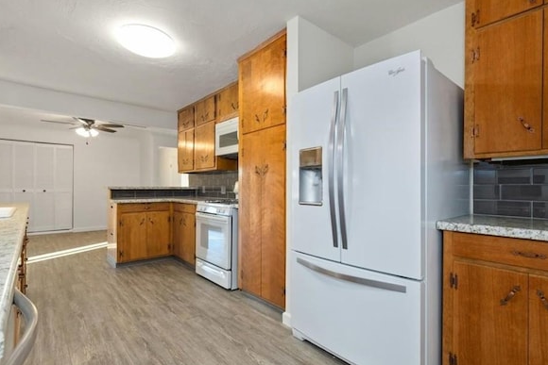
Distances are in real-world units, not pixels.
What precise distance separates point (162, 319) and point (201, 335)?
48 cm

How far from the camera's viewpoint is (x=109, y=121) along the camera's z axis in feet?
15.2

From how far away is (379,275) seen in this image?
1.56m

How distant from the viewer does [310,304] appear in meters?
1.96

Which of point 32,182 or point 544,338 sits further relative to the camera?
point 32,182

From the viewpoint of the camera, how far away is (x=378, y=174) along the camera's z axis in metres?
1.57

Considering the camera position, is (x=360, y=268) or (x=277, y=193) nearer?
(x=360, y=268)

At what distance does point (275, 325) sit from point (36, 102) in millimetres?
4297

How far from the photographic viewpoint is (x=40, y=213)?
6449 mm

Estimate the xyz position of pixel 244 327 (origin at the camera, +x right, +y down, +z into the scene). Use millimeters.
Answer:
(-235, 1159, 2264)

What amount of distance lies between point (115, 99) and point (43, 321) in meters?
3.28

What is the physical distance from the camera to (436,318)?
1545 mm

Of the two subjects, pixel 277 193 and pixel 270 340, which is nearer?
pixel 270 340

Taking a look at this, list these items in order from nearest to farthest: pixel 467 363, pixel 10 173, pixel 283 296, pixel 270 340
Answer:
pixel 467 363 → pixel 270 340 → pixel 283 296 → pixel 10 173

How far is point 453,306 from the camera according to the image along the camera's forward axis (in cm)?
150

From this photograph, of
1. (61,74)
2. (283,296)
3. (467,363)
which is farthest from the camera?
(61,74)

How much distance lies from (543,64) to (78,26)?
3.32 metres

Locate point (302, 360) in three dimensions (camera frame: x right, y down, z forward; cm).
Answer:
(19, 115, 183)

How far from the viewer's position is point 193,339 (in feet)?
6.90

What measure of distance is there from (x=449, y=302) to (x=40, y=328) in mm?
2986

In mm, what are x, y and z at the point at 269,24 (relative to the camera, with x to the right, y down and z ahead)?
(-34, -1361, 2429)

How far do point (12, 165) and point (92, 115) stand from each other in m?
3.39

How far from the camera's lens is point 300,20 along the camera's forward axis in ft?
7.63
